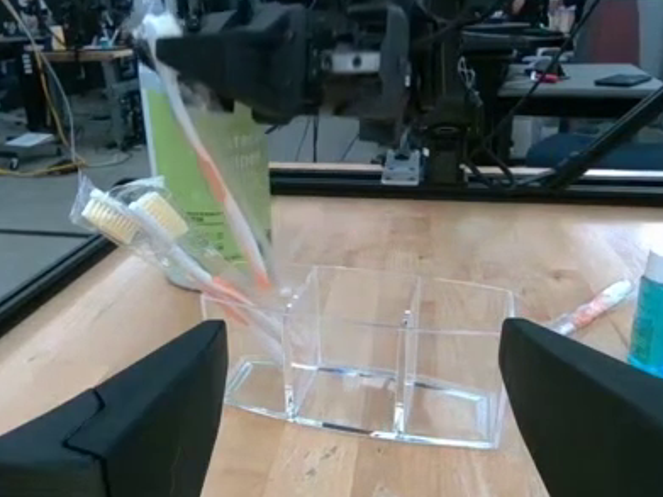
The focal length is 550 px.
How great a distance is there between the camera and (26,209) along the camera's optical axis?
2971 mm

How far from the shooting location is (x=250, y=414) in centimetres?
36.4

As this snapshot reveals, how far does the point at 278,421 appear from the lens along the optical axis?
35.7 cm

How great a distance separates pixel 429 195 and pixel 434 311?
29.6 centimetres

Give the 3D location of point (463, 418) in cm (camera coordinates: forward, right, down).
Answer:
(35.8, 8.5, 10.9)

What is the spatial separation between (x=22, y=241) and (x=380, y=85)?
2.763 m

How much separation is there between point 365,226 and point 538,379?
57.1 centimetres

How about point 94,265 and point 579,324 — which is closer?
point 579,324

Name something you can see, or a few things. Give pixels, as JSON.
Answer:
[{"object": "wrapped orange-white toothbrush", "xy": [224, 185]}, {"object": "clear plastic holder", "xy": [373, 362]}]

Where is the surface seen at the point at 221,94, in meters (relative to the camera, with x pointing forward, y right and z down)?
(0.292, -0.059, -0.083)

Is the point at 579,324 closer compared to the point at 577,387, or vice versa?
the point at 577,387

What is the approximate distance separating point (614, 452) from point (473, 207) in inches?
25.99

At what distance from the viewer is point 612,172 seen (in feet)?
2.448

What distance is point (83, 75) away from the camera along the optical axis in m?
3.880

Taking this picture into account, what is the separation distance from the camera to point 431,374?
1.311 ft

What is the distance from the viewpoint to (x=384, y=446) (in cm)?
33.6

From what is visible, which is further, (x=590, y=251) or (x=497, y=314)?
(x=590, y=251)

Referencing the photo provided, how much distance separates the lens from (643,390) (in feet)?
0.244
